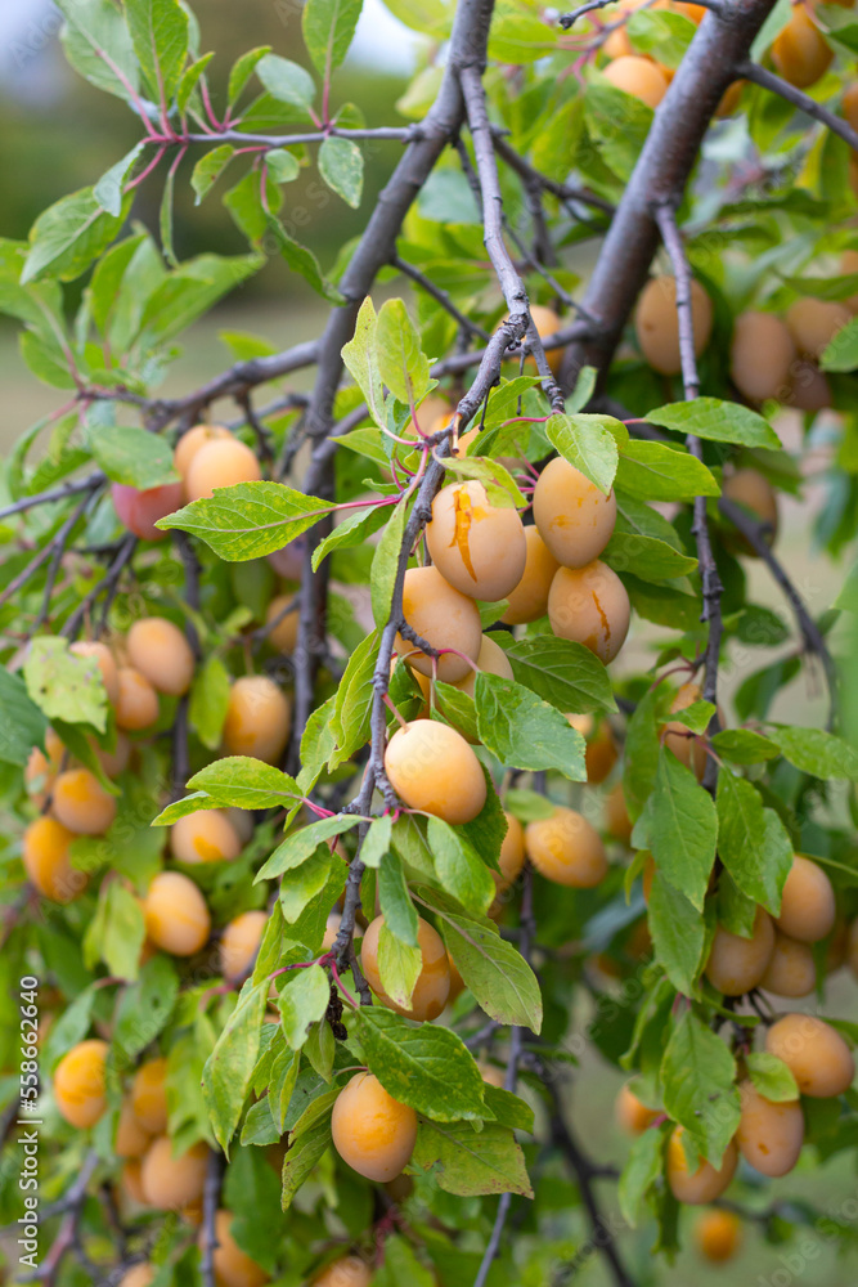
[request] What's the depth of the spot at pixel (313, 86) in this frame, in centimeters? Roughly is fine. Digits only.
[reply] 61
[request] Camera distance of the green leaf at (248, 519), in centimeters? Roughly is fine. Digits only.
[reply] 45
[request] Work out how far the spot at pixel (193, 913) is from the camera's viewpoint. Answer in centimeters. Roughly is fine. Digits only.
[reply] 66
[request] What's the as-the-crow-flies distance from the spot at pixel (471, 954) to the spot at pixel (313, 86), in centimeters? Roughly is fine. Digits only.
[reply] 37
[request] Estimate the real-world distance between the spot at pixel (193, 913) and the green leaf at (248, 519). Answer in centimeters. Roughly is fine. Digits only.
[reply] 26
